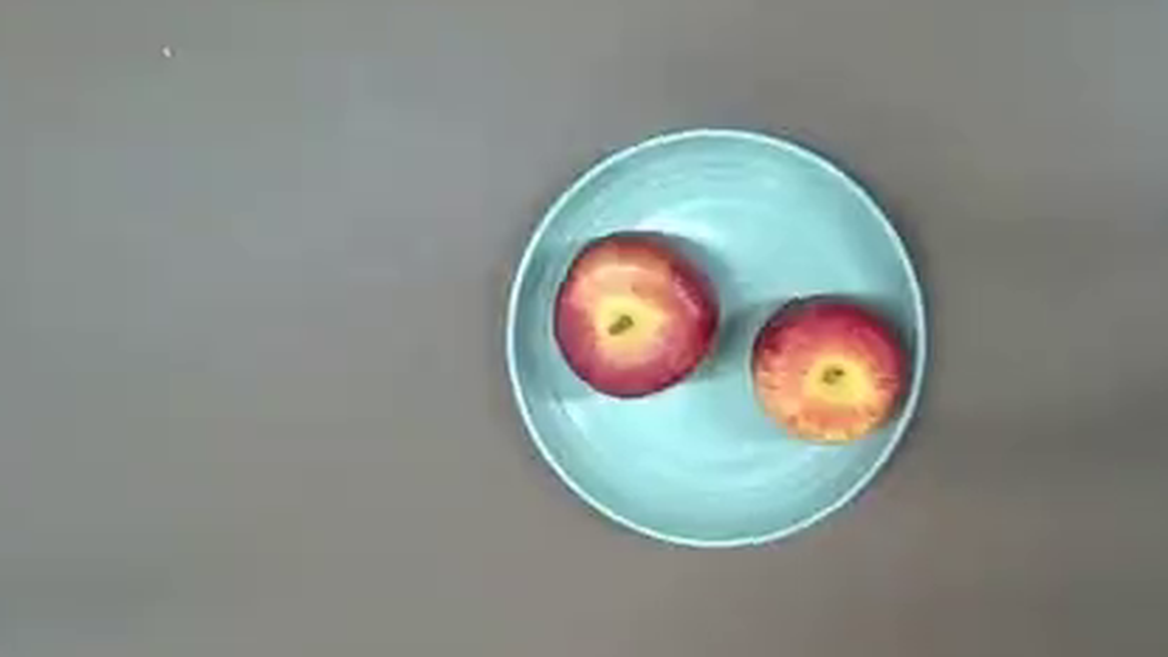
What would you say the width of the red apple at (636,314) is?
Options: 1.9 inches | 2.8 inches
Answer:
2.8 inches
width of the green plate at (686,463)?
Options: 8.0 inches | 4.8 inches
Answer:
8.0 inches
